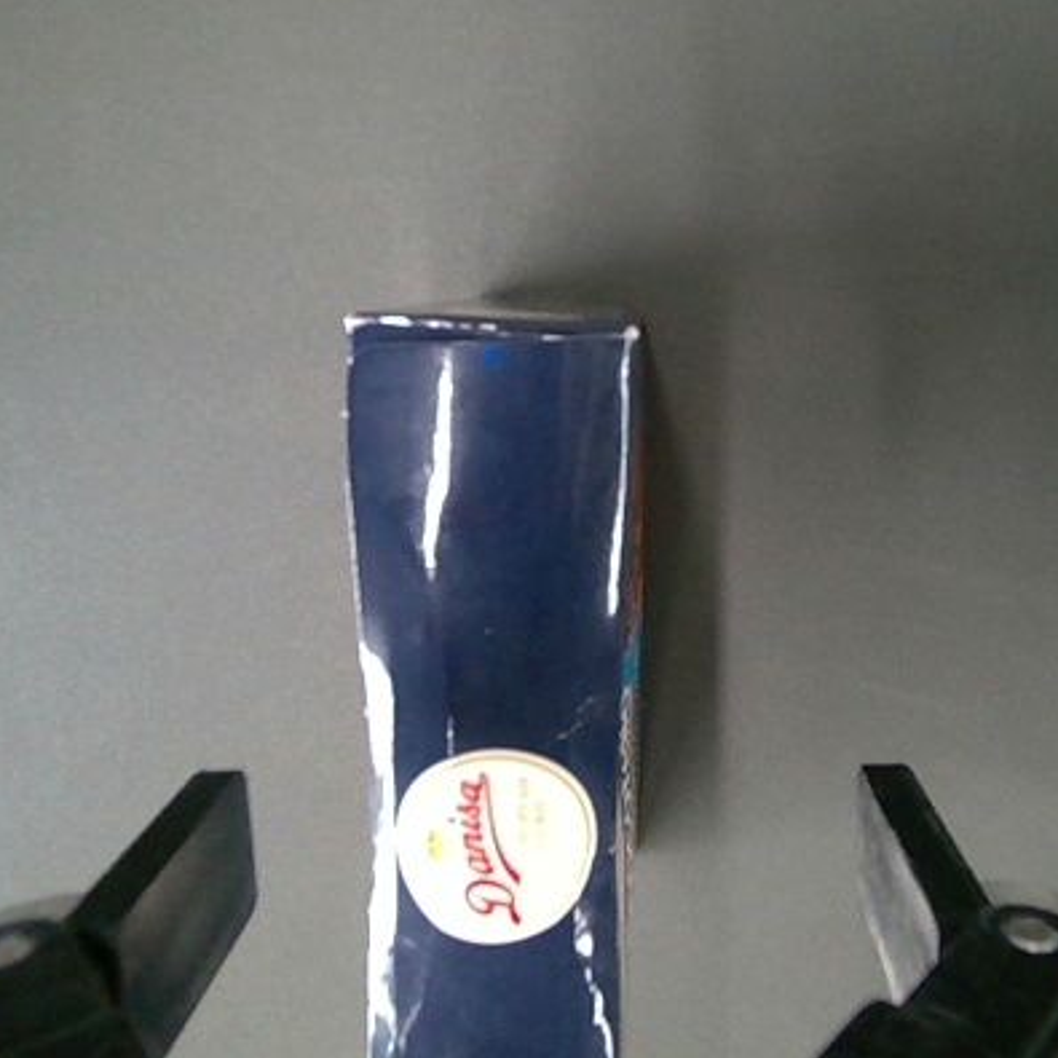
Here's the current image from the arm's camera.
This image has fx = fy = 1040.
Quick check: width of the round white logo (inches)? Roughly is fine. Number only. 1
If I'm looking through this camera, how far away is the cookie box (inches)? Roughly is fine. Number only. 6
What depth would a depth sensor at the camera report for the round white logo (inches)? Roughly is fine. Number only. 6
